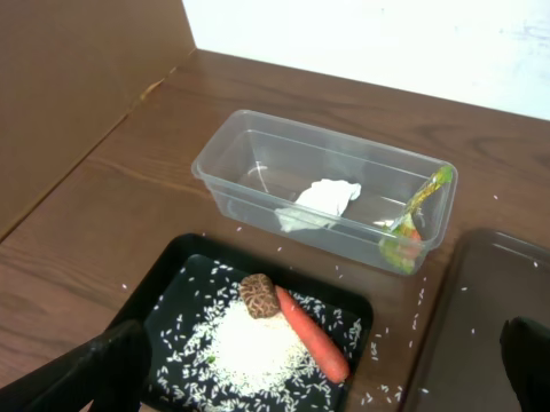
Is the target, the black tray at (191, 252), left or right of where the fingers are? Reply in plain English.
Left, that's it.
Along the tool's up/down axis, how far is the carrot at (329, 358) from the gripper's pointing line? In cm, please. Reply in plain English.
Should be 24.7 cm down.
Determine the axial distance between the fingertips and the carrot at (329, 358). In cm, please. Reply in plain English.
About 21.2 cm.
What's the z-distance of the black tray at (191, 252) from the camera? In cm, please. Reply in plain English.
The depth is 49.3 cm.
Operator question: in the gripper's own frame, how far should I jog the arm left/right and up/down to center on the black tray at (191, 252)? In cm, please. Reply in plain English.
Move 18.1 cm left and 20.0 cm down.
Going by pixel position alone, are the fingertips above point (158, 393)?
Yes.
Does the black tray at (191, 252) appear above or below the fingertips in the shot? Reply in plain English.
The black tray at (191, 252) appears above the fingertips in the shot.
